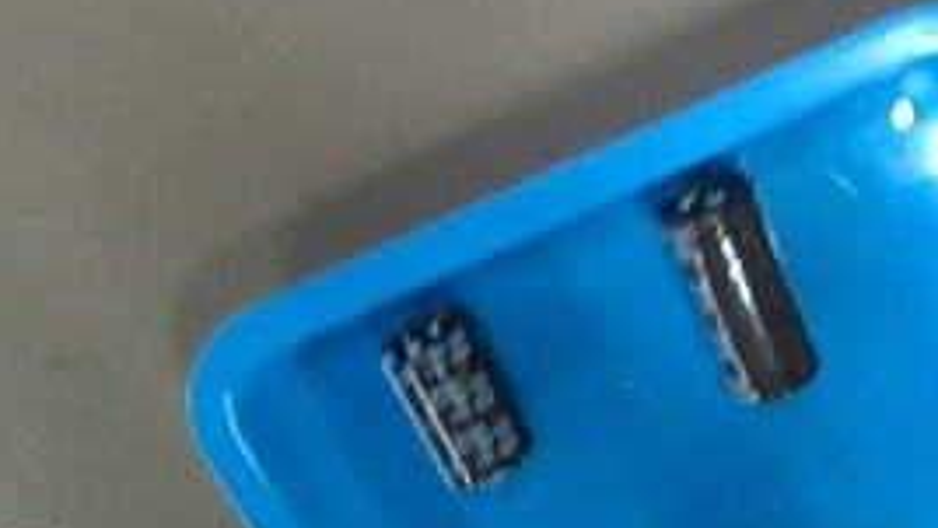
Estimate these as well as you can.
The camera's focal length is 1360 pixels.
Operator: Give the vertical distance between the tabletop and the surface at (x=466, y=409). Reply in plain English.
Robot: Its height is 3.1 centimetres.
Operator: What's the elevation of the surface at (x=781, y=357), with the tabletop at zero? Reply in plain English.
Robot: Its height is 3.2 centimetres.
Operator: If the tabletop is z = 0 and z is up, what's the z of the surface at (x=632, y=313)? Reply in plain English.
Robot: It's 0.0 centimetres up.
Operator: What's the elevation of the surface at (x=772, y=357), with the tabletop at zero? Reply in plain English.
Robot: It's 3.2 centimetres up.
